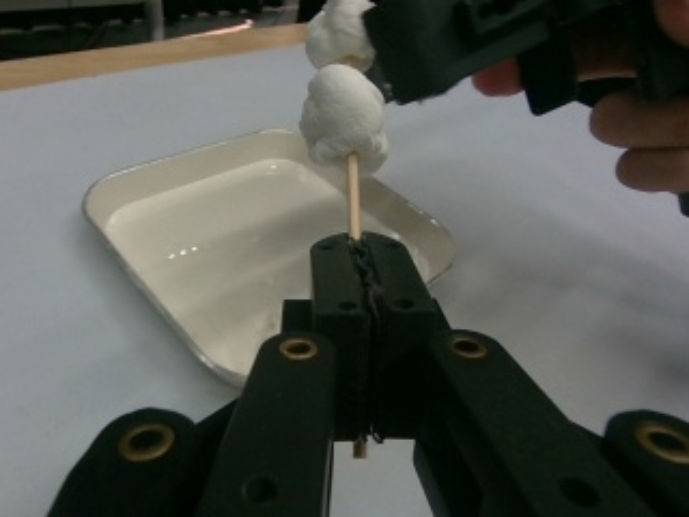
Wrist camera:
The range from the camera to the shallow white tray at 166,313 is 18.3 centimetres.
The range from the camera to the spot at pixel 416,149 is 35.8 centimetres.
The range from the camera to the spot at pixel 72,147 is 27.7 centimetres.
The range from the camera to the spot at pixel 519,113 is 44.8 centimetres.
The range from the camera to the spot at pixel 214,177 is 27.9 centimetres.
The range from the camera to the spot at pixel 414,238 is 26.7 centimetres.
